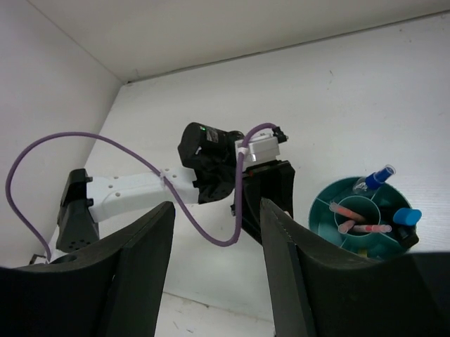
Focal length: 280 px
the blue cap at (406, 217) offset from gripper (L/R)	Right 24.8 centimetres.
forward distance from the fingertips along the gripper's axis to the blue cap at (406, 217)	10.7 centimetres.
